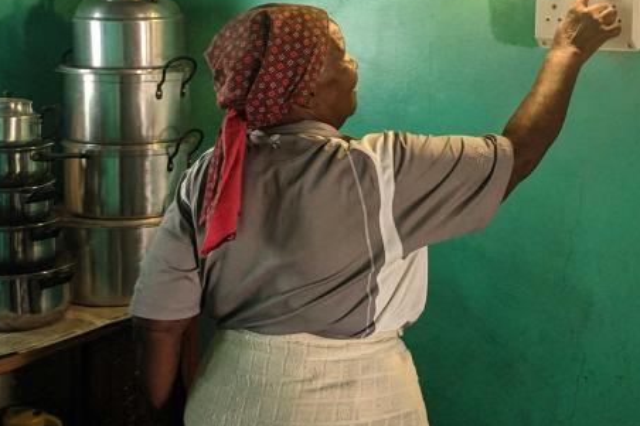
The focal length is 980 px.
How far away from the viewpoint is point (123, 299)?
2.18m

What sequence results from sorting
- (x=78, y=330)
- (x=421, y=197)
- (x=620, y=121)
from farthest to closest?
1. (x=78, y=330)
2. (x=620, y=121)
3. (x=421, y=197)

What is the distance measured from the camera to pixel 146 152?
213cm

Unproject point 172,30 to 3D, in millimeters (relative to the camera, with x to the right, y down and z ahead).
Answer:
(-326, -403, 2144)

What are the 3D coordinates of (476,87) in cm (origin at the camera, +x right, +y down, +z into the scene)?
(30, -24, 188)

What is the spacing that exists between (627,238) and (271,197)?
0.68m

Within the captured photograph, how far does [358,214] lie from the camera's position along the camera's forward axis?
4.72 ft

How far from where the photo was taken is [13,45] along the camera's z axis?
234 centimetres

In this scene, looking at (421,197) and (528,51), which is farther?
(528,51)

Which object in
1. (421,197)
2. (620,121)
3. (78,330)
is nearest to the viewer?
(421,197)

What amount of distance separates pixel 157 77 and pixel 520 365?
0.97 meters

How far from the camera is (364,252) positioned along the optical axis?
4.79ft

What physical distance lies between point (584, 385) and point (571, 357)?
6 cm

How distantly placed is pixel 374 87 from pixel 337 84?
0.48m

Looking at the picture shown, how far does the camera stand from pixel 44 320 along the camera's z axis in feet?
6.66

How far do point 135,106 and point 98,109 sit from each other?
82 millimetres

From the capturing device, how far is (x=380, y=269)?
1.49 meters

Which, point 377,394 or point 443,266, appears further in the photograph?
point 443,266

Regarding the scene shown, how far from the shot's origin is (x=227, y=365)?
5.23 ft

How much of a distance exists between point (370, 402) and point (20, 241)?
0.86m

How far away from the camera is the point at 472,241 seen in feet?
6.34

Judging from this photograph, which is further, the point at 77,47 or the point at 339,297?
the point at 77,47

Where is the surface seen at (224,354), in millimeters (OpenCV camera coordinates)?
(-155, 229, 1606)
